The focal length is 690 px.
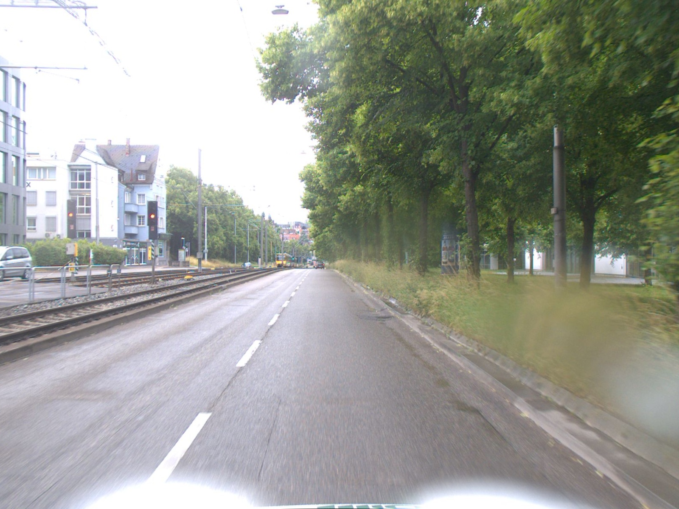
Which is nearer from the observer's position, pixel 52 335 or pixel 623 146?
pixel 52 335

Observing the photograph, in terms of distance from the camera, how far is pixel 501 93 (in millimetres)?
14087

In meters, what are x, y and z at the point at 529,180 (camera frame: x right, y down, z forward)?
(7.94, -2.96, 28.63)

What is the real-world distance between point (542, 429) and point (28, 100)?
71299 mm

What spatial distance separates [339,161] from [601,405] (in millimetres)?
23358

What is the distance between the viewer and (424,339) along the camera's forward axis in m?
13.5

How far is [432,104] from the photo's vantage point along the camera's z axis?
17.2m

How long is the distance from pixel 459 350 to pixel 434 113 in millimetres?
7741

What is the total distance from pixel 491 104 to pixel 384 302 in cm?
993

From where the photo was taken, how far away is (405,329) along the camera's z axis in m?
15.4

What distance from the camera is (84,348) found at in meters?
11.1

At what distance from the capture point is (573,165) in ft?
76.7

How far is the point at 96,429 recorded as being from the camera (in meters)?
6.09

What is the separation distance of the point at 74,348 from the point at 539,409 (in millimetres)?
7724

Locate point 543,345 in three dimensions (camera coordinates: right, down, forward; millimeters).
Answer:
(2156, 911, 7248)

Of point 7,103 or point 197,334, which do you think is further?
point 7,103

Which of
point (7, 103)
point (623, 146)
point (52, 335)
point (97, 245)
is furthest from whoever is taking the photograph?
point (97, 245)

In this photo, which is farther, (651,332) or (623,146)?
(623,146)

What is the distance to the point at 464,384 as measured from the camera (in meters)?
8.73

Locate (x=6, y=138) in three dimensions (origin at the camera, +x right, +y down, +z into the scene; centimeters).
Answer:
(-3044, -1016, 6237)

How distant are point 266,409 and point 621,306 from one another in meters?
3.78

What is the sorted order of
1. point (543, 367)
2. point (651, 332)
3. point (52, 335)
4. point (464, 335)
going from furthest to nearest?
point (52, 335) → point (464, 335) → point (543, 367) → point (651, 332)

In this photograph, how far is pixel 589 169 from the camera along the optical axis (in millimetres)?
23104
